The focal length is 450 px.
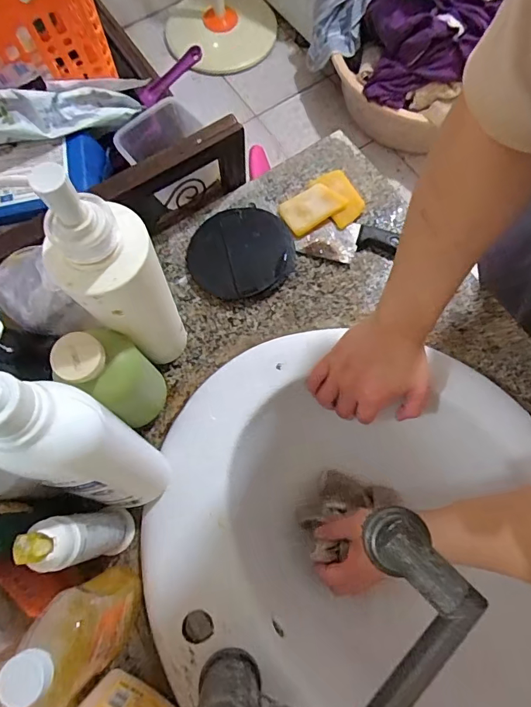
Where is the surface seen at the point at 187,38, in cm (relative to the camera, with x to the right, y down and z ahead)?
(-27.5, -111.2, 157.1)

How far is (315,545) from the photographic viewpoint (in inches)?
19.72

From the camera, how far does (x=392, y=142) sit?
1352 mm

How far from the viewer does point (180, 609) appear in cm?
42.0

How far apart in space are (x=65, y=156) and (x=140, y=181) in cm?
11.9

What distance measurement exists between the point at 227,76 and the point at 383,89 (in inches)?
23.15

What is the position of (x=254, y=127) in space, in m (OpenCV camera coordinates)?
(-0.038, -0.754, 1.487)

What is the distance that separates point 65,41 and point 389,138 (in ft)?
3.47

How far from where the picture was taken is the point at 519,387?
0.49 meters

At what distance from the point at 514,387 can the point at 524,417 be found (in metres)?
0.03

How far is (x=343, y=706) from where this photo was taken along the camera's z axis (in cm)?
41.8

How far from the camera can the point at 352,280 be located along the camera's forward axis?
53.6 cm

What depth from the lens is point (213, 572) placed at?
447mm

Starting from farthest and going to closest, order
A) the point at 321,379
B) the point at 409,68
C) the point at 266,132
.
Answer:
the point at 266,132 → the point at 409,68 → the point at 321,379

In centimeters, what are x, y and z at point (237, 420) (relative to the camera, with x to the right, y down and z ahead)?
(-3.1, 7.3, 48.3)

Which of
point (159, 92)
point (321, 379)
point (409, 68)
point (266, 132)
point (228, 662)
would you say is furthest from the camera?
point (266, 132)

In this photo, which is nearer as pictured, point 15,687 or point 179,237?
point 15,687

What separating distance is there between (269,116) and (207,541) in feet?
4.67

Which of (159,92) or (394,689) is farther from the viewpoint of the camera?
(159,92)

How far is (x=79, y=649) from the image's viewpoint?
33.1cm

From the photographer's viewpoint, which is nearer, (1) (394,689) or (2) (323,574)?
(1) (394,689)

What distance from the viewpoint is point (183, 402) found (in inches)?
19.50

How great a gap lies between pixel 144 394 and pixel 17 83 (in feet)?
1.40
